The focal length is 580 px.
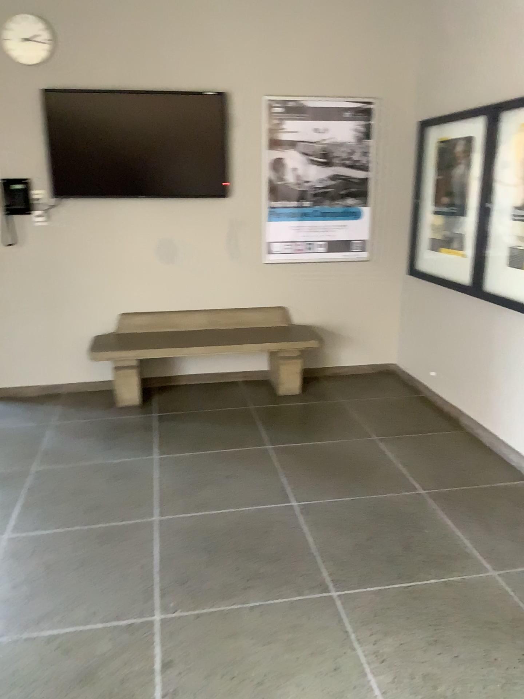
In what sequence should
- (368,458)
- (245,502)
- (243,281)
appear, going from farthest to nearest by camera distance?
(243,281) → (368,458) → (245,502)

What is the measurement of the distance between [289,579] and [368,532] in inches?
19.2

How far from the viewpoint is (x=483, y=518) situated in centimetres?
277

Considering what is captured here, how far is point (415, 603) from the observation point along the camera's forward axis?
2.22 metres

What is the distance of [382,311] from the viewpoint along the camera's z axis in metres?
4.94

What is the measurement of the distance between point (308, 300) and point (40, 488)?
2577mm

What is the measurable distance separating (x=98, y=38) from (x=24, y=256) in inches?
63.9

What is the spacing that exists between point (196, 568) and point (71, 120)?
124 inches

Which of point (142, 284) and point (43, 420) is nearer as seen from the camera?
point (43, 420)

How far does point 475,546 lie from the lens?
8.41 feet

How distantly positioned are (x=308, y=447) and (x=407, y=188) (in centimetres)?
234

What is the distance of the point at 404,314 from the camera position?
15.5 ft

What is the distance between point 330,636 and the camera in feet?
6.80

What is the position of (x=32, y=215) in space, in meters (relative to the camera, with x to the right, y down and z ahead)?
(-1.65, -0.91, 4.20)

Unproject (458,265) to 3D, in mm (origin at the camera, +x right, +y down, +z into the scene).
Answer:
(1300, -506, 3826)

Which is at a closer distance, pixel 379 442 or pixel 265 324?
pixel 379 442

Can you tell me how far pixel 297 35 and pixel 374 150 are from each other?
3.32ft

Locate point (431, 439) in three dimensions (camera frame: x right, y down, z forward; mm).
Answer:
(1072, 615, 3660)

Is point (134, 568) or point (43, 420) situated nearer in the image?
point (134, 568)

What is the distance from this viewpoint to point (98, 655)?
200 centimetres

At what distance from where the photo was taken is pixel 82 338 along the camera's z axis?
4.52 meters

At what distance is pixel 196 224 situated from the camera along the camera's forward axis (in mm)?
4480

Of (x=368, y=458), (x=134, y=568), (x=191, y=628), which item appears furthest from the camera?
(x=368, y=458)
